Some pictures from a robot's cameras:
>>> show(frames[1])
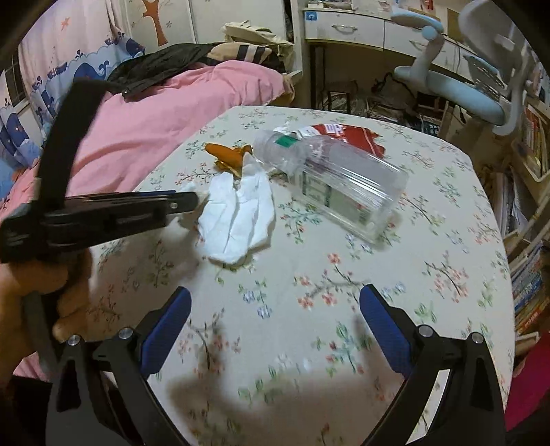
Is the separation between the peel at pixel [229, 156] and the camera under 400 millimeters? Yep.
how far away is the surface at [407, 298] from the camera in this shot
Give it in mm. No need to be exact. 137 millimeters.
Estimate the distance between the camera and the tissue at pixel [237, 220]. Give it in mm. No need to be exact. 194 millimeters.
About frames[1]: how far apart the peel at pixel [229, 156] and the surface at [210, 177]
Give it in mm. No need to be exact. 41 millimeters.
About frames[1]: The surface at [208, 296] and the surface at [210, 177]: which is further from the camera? The surface at [210, 177].
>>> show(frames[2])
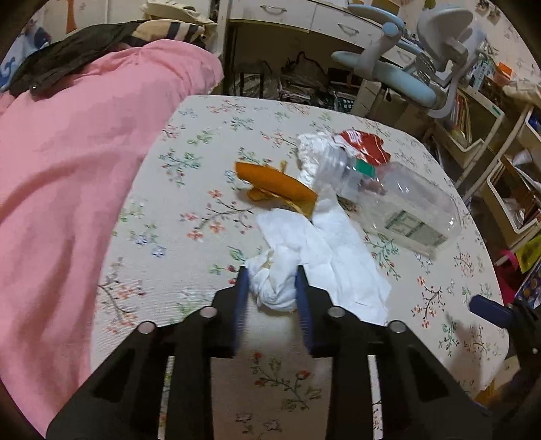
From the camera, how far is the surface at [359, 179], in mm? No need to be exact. 161 millimeters.
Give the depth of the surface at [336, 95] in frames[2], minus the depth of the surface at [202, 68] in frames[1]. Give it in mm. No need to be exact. 678 millimeters.
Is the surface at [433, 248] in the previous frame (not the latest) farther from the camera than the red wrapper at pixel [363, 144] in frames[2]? Nope.
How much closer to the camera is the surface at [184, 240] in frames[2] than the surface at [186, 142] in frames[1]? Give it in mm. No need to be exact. 179 millimeters.
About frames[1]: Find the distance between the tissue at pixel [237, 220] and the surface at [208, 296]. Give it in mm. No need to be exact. 75 millimeters.
